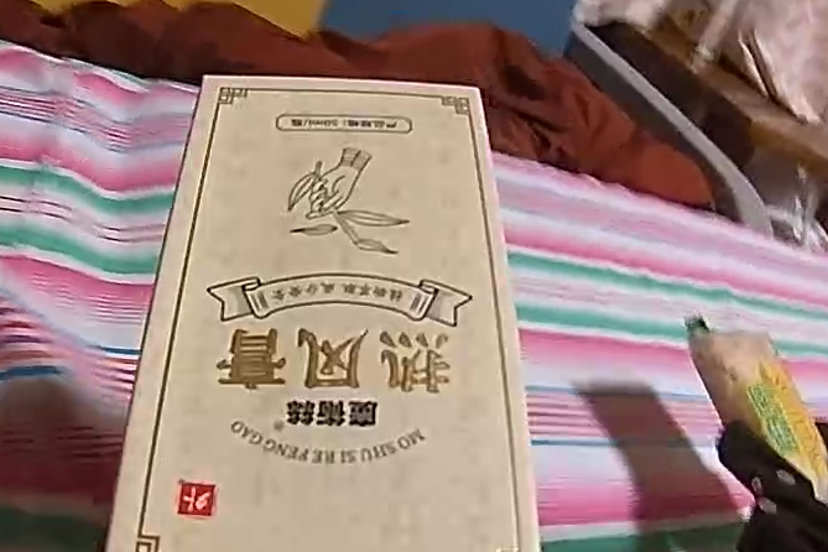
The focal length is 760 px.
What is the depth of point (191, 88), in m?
0.43
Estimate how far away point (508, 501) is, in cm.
8.9
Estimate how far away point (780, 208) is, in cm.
107.8
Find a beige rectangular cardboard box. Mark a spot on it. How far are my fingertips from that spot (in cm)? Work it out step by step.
Where the fingertips would meet: pixel (311, 517), depth ≈ 13.1 cm
Beige rectangular cardboard box: pixel (327, 503), depth ≈ 8.9 cm
Forward = object depth − fingertip depth = 8.9 − 13.1 = -4.2 cm
Right of the fingertips ≈ 0.2 cm
Down from the fingertips ≈ -1.3 cm
Straight-line distance = √(forward² + right² + down²) = √((-4.2)² + 0.2² + (-1.3)²) = 4.4 cm
